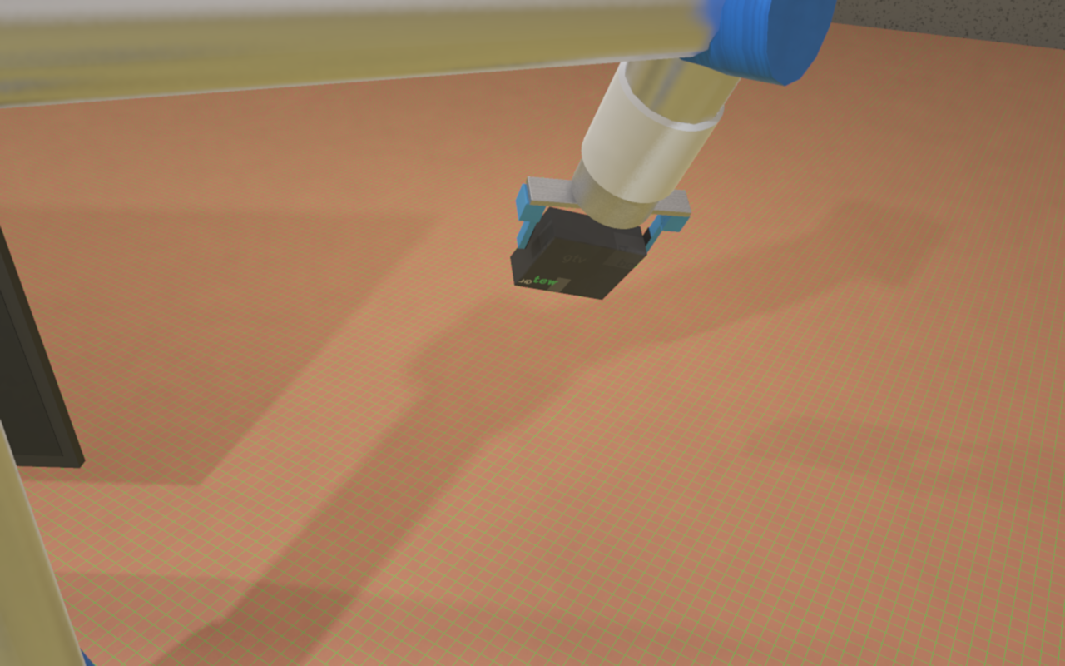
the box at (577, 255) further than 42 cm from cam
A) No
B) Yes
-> B
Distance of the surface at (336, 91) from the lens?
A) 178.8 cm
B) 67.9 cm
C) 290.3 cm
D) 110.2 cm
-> A
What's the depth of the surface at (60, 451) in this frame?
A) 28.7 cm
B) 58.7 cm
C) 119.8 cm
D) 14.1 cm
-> B
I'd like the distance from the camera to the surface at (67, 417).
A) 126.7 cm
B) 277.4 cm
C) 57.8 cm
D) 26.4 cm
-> C
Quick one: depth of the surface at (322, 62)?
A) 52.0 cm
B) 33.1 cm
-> B
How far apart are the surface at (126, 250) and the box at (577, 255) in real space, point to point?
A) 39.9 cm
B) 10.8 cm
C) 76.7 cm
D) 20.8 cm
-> C
